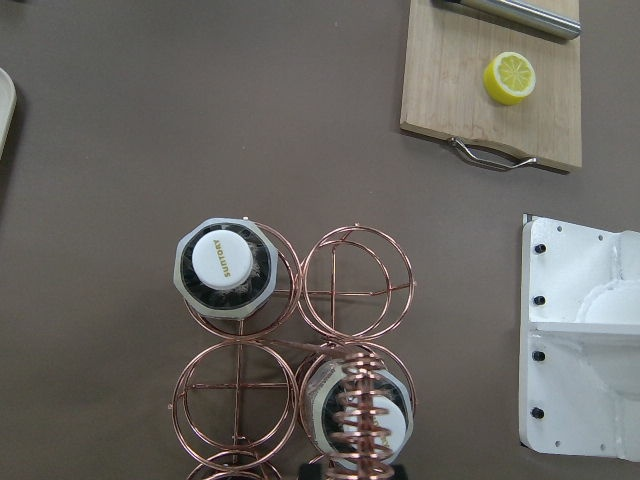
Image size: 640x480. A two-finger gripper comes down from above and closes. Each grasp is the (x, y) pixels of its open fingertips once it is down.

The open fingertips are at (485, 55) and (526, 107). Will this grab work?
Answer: Yes

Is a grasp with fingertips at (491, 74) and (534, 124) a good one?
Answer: No

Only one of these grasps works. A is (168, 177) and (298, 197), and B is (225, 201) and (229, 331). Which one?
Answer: B

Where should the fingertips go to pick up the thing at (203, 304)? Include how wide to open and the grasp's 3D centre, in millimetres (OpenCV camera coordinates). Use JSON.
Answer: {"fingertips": [[161, 237], [287, 295]], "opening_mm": 82, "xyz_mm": [-57, 15, 280]}

